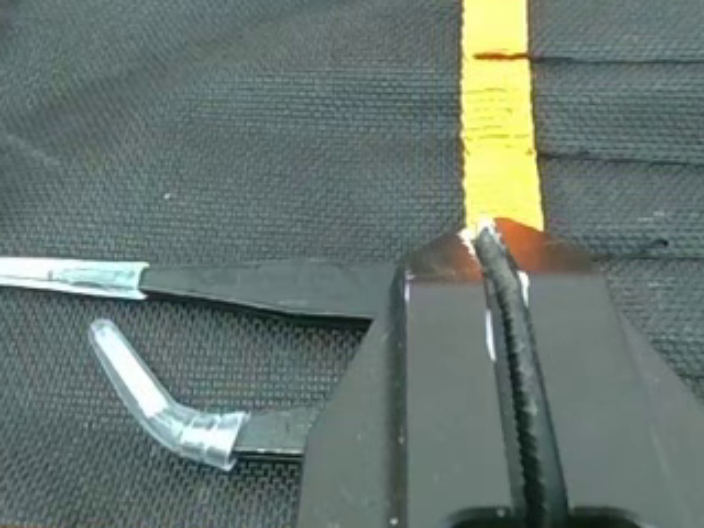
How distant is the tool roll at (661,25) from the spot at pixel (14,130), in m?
0.099 m

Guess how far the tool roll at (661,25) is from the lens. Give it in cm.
12.6 cm

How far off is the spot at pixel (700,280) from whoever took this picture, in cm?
10.4 cm

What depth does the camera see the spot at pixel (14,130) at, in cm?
13.4 cm

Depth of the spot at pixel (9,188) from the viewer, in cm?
12.5 cm

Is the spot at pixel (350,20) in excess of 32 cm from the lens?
No

